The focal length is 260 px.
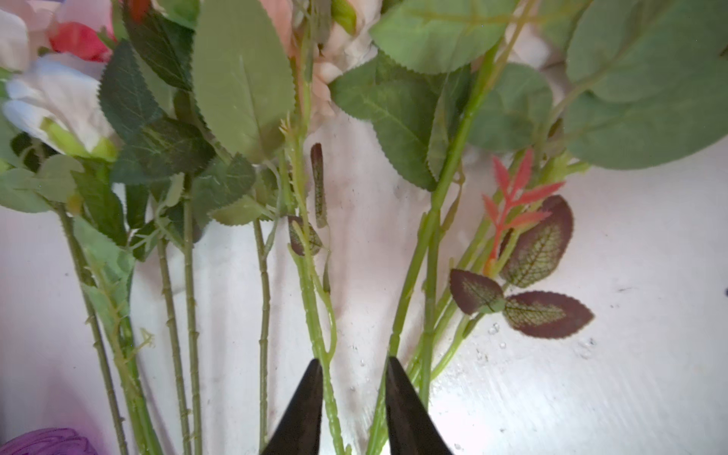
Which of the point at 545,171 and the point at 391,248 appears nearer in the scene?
the point at 545,171

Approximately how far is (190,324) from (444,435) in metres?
0.17

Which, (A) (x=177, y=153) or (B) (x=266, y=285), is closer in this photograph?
(A) (x=177, y=153)

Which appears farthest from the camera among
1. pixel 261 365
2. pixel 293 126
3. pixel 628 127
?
pixel 261 365

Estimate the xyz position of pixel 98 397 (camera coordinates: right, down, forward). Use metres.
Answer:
(-0.203, 0.130, 0.205)

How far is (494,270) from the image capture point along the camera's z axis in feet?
0.34

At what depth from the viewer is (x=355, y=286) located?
0.15 metres

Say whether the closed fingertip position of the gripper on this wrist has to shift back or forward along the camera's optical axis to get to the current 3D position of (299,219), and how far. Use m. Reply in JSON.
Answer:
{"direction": "forward", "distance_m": 0.030}

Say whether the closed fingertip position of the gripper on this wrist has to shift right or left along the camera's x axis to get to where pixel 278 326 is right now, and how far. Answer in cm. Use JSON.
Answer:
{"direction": "left", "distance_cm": 4.5}

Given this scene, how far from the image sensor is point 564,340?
0.400 ft

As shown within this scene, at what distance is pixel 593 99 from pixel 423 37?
0.200 ft

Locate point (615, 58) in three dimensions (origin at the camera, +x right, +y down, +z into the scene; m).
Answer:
(0.081, -0.048, 0.078)

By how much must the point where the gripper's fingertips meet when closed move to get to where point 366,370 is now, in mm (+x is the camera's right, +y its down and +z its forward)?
(11, 27, 53)

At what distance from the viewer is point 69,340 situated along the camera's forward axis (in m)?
0.22

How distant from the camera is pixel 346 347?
0.494 feet

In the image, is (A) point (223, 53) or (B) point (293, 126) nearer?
(A) point (223, 53)

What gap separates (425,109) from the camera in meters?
0.11

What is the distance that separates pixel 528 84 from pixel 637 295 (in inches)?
4.09

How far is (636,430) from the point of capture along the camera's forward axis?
0.11m

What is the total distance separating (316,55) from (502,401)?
191mm

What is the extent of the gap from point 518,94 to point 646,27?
3.1 cm

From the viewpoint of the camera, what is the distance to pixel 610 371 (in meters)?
0.12

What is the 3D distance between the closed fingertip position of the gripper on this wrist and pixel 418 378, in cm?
5.0

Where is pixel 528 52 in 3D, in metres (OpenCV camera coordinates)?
(0.066, -0.061, 0.094)

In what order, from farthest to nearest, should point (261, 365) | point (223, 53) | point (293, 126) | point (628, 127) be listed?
point (261, 365) → point (293, 126) → point (223, 53) → point (628, 127)

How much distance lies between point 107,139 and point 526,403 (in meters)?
0.27

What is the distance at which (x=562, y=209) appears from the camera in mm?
101
